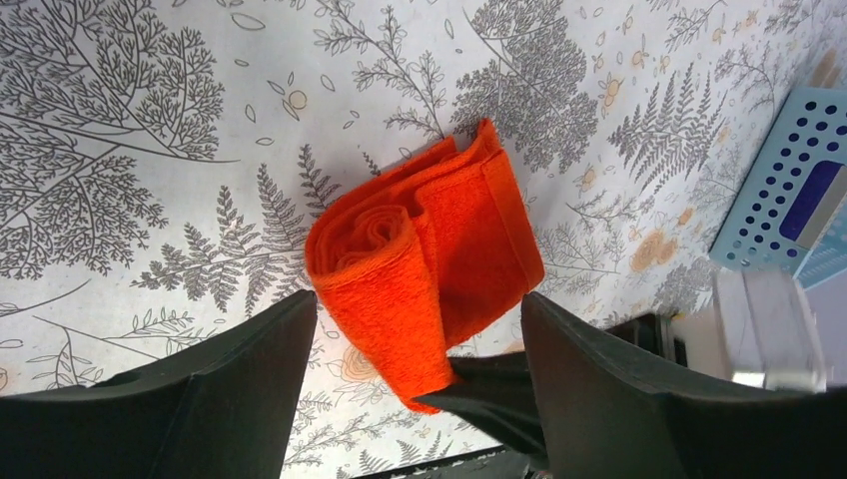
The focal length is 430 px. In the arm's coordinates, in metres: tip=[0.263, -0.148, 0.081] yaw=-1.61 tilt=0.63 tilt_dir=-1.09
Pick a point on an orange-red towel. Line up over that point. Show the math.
Orange-red towel: pixel (424, 258)
Spot straight below the gripper: (371, 251)
Gap right in the picture: about 0.027 m
Gap up in the picture: about -0.014 m
Picture right, in the arm's axes = (cos(yaw), sin(yaw)) = (cos(-1.61), sin(-1.61)) = (-0.039, -0.999)
Picture up, in the arm's axes = (-sin(yaw), cos(yaw)) = (0.999, -0.039)
Move = gap right * picture right + gap up * picture up = 0.027 * (-0.039, -0.999) + (-0.014) * (0.999, -0.039) = (-0.015, -0.026) m
New position = tip + move = (0.263, -0.148) + (-0.015, -0.026) = (0.248, -0.174) m
Length of the move = sqrt((-0.015)^2 + (-0.026)^2) = 0.030 m
Lined up before the move (within 0.02 m)? 0.030 >= 0.02, so no
